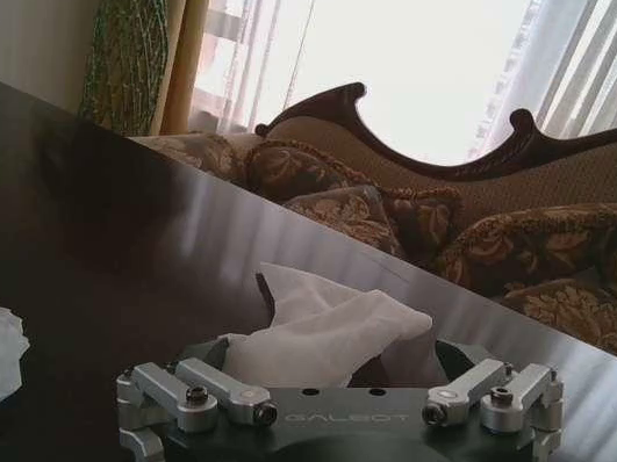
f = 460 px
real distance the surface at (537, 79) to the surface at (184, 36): 1.75 metres
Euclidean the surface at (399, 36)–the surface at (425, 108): 0.34 metres
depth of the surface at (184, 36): 2.43 metres
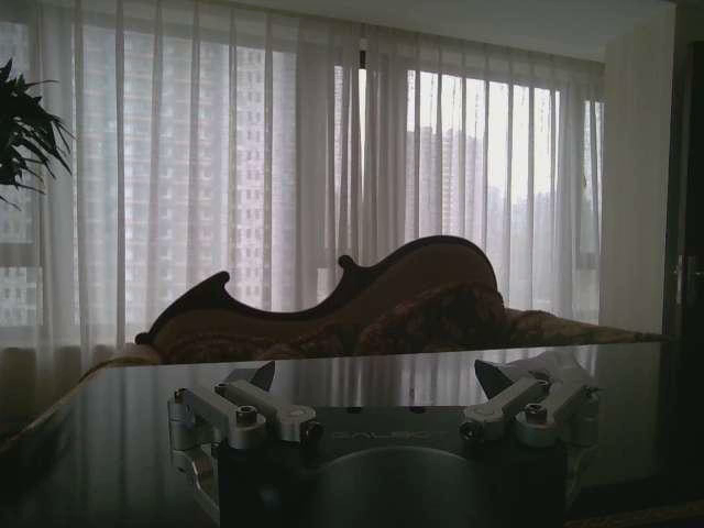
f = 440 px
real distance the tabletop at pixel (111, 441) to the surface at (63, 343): 2.27 metres
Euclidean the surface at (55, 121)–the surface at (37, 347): 1.21 metres
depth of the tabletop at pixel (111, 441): 0.41 metres
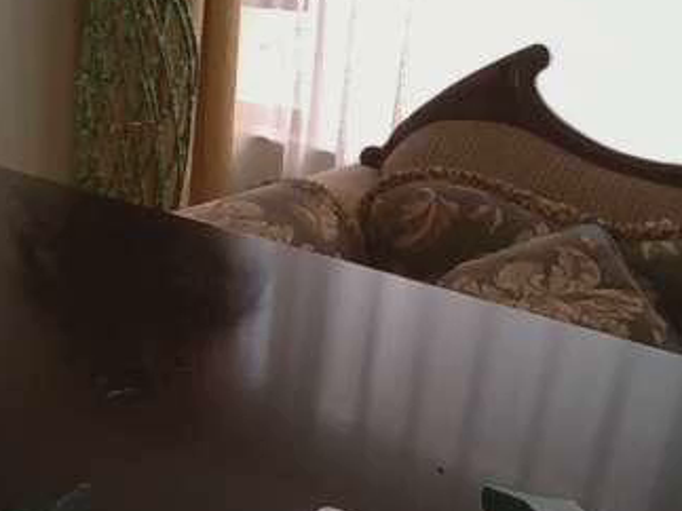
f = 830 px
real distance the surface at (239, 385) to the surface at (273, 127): 2.46 metres
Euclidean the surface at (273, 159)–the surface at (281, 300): 2.36 metres
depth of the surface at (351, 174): 1.81 metres
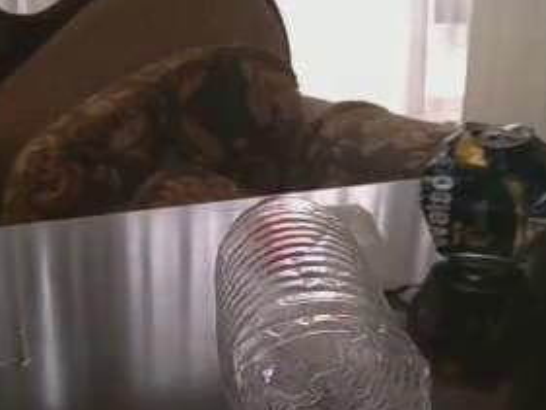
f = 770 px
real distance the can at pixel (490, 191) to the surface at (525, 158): 0.03 metres
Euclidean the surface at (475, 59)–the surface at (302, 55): 0.62 metres
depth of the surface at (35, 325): 0.43 metres
